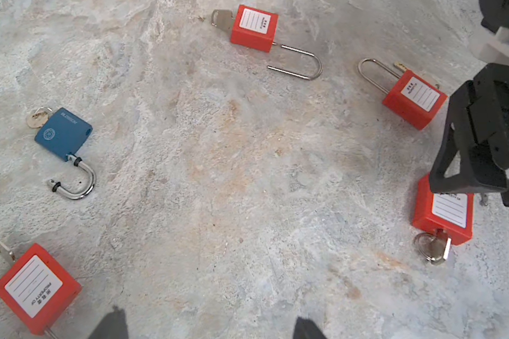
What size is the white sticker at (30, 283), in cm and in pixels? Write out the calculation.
True size ≈ 2.9 cm
Opposite edges: (19, 271), (48, 301)
Size in the image = √((48 - 19)² + (301 - 271)²) = 42 px
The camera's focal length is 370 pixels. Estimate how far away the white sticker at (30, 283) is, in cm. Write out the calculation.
Depth = focal length × true size / size in the image = 370 × 2.9 / 42 = 25.5 cm
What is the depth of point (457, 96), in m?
0.254
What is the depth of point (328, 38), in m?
0.421
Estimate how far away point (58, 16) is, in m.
0.414
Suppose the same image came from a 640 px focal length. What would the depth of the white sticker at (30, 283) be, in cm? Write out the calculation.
Depth = focal length × true size / size in the image = 640 × 2.9 / 42 = 44.2 cm
